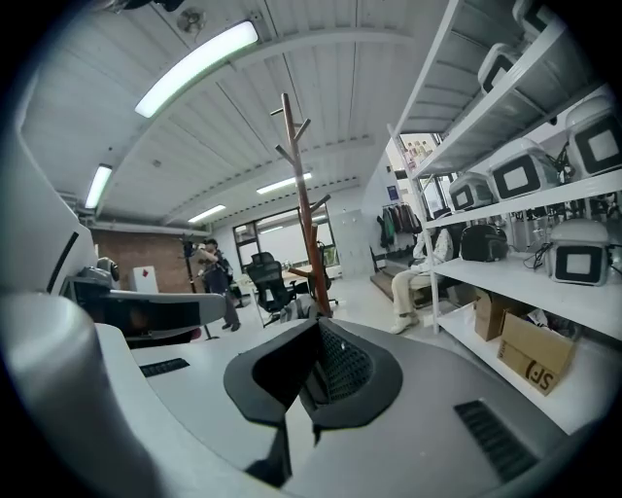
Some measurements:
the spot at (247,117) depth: 4.7 feet.
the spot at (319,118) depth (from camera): 5.7 feet.
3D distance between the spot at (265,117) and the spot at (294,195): 8.9 feet.
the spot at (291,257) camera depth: 14.2 feet.
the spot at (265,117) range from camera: 5.0 feet.
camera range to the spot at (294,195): 13.8 feet.
